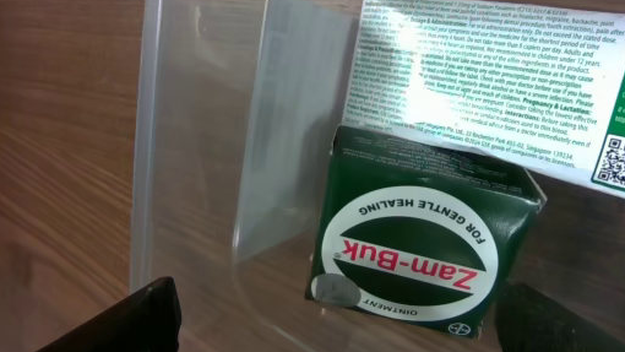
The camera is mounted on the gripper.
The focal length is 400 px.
The three-part move needed to put the fingertips on the green Zam-Buk tin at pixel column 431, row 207 is 0.025 m right, 0.007 m up and 0.028 m forward.
The forward offset of the container at pixel column 244, row 75 from the gripper's fingertips along the gripper's axis is 0.137 m.
The side of the gripper that the container at pixel column 244, row 75 is on is the left.
